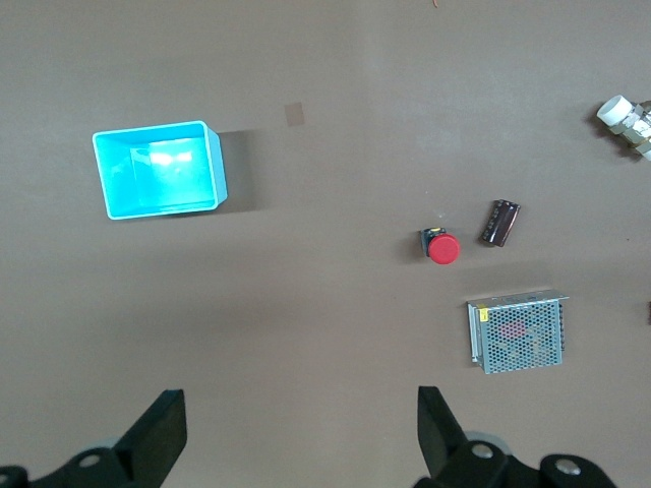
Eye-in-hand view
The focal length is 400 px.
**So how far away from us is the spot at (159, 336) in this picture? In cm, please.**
I'd say 60.0 cm.

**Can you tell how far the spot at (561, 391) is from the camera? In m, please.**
Roughly 0.598 m from the viewpoint.

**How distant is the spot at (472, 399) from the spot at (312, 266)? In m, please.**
roughly 0.321 m

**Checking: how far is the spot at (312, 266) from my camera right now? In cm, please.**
It's 57.4 cm away.

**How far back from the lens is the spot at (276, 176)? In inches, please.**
It's about 21.8 in away.

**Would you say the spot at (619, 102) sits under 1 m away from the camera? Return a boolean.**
True

